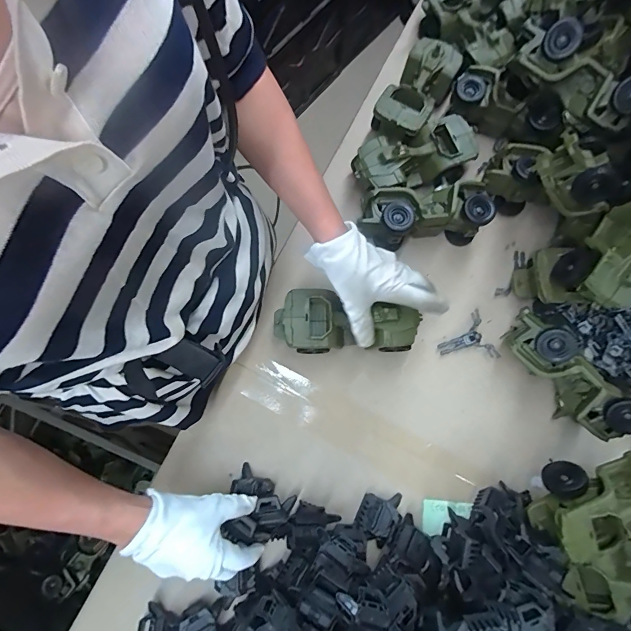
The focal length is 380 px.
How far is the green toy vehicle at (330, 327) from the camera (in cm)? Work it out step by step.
Endpoints: (273, 320), (421, 320)
Real size ≈ 19.7 cm
Apparent size = 421 - 273 = 148 px
Distance from the camera = focal length × real size / apparent size = 380 × 19.7 / 148 = 50.6 cm
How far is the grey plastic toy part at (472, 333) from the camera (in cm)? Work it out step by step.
Endpoints: (437, 350), (497, 350)
Real size ≈ 8.7 cm
Apparent size = 497 - 437 = 60 px
Distance from the camera = focal length × real size / apparent size = 380 × 8.7 / 60 = 55.1 cm
